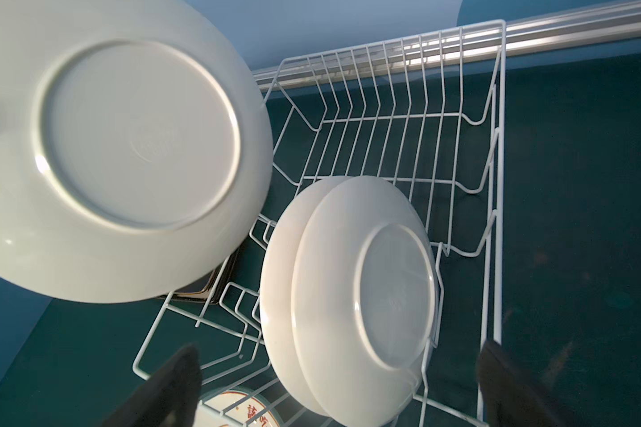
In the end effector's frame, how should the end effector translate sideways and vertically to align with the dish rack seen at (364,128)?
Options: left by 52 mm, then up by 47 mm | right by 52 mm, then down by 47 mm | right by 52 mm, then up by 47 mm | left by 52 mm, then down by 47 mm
right by 52 mm, then down by 47 mm
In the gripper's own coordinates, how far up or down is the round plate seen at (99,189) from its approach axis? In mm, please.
Up by 9 mm.
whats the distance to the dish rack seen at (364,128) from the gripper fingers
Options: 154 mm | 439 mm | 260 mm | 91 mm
439 mm
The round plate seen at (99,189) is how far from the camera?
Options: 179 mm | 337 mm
179 mm
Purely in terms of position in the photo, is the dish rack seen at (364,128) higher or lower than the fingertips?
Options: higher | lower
higher
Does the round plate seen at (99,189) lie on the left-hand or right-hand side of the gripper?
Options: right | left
left
